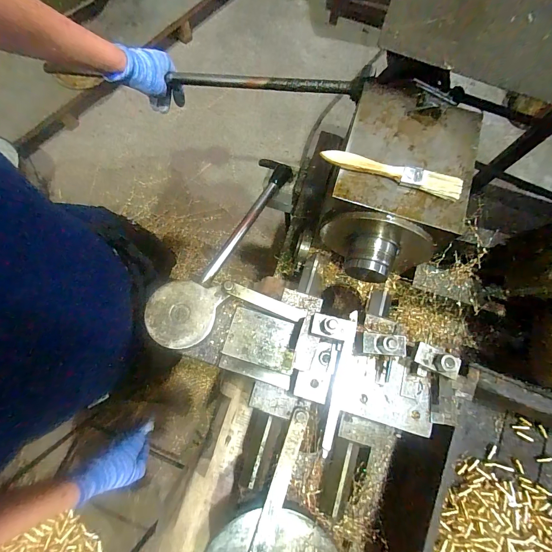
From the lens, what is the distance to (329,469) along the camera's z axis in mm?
471

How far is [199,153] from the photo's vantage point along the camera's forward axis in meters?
1.558

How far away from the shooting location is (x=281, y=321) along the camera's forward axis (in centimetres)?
47.7

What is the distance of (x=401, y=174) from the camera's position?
37.5 cm

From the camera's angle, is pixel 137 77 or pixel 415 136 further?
pixel 137 77

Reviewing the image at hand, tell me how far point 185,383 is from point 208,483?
761 millimetres

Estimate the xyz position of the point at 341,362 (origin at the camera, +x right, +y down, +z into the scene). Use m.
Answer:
(0.086, 0.114, 0.425)

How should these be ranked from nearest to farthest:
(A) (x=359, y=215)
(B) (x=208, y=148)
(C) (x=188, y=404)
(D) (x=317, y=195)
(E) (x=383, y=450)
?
1. (A) (x=359, y=215)
2. (E) (x=383, y=450)
3. (D) (x=317, y=195)
4. (C) (x=188, y=404)
5. (B) (x=208, y=148)

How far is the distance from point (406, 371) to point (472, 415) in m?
0.257

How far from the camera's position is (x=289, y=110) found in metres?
1.638

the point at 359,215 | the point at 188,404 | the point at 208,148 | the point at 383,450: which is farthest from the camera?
the point at 208,148

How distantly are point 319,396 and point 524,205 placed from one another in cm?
62.9

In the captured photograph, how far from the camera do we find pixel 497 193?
28.62 inches

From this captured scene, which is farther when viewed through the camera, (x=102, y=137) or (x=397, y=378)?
(x=102, y=137)

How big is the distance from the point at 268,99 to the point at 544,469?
1721mm

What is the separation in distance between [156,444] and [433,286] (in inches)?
45.54

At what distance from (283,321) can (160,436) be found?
102.5 centimetres

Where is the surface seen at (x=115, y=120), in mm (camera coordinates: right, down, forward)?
(-798, -773, 1610)

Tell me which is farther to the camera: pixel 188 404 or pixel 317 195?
pixel 188 404

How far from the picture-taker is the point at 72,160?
5.083 feet

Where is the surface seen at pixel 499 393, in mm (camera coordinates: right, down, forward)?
(338, 177, 489)

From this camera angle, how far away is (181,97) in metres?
0.581

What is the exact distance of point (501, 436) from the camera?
568mm
